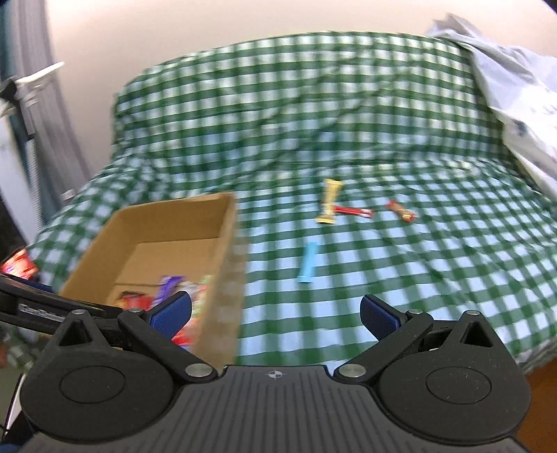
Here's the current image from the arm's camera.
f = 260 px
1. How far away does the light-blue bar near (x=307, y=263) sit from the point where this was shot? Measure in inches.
The light-blue bar near (x=307, y=263) sits about 19.2 inches away.
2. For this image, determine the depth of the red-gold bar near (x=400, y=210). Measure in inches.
Roughly 22.1 inches.
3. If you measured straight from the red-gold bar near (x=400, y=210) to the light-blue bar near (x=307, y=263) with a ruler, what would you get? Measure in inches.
approx 10.5 inches
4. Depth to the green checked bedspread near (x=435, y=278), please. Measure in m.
0.397 metres from the camera.
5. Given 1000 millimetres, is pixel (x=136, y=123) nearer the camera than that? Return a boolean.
true
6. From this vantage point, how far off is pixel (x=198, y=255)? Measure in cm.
Depth: 50.9 centimetres.
